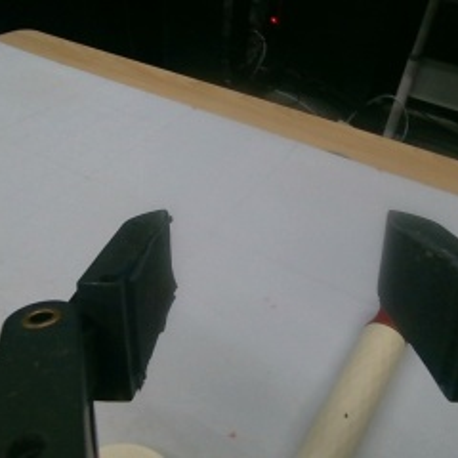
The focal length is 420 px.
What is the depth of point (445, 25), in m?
1.357
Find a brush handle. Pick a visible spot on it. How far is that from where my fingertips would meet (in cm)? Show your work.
Where the fingertips would meet: pixel (276, 253), depth: about 11.2 cm
Brush handle: pixel (333, 439), depth: about 19.5 cm
Forward = object depth - fingertip depth = 19.5 - 11.2 = 8.3 cm
Right of the fingertips: about 3.3 cm
Down from the fingertips: about 9.3 cm
Straight-line distance = sqrt(forward^2 + right^2 + down^2) = sqrt(8.3^2 + 3.3^2 + 9.3^2) = 12.9 cm
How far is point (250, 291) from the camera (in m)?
0.258
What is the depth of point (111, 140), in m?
0.377
